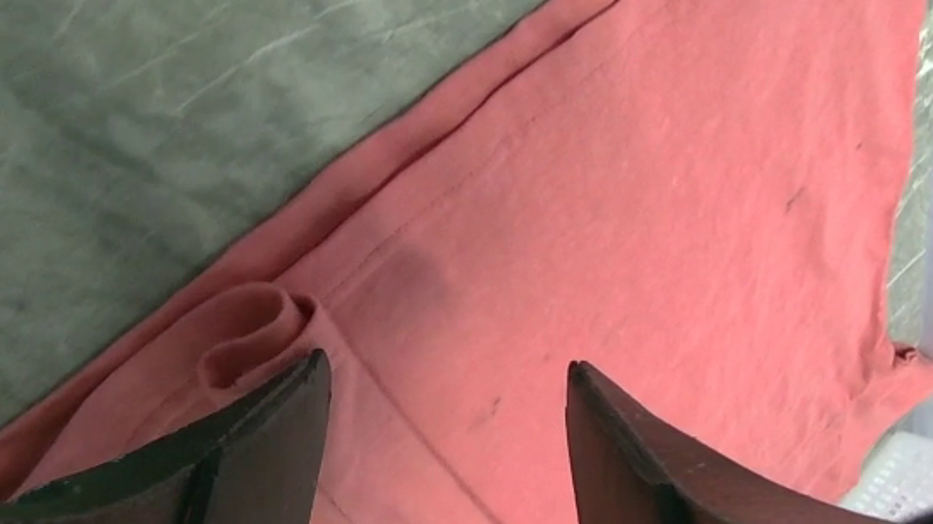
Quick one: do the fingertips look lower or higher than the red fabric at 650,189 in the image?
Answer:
lower
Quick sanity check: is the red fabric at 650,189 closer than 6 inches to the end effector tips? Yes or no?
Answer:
yes
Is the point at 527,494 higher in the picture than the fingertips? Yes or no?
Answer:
no
